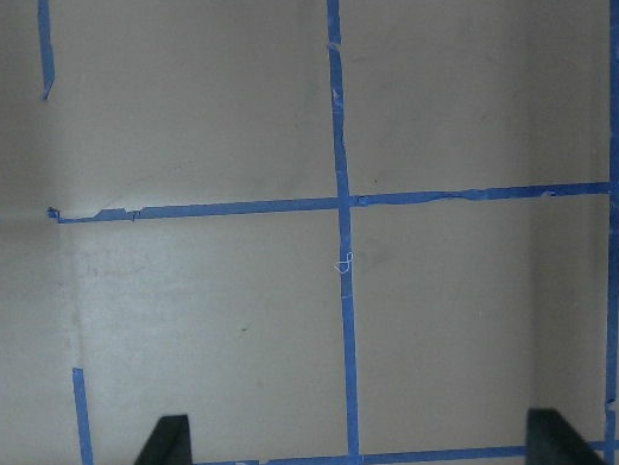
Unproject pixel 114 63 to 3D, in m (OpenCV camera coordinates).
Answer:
(-0.164, -0.142, 0.465)

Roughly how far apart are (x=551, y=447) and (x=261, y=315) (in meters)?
0.38

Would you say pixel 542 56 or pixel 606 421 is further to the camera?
pixel 606 421

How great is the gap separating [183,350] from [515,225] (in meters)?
0.31

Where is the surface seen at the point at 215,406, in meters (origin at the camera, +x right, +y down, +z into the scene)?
(-0.085, 0.158, 0.506)

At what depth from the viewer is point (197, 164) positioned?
47.7 cm

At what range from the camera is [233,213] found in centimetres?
48.2

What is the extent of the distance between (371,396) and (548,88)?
0.31 m

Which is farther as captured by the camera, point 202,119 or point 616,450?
point 616,450

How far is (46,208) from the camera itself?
48.1 cm

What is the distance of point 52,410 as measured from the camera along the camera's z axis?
506mm

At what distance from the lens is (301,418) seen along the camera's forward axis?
19.98 inches

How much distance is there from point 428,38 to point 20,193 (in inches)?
14.70

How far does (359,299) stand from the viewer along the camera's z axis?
0.49 metres

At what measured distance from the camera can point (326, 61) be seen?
465 millimetres

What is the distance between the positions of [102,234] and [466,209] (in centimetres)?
31.9

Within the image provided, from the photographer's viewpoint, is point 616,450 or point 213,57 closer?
point 213,57

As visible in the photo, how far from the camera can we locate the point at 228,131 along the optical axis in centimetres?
47.3

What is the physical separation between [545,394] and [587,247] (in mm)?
138

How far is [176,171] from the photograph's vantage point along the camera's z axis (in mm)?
477

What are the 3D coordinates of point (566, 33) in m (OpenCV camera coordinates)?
(0.217, -0.168, 0.462)
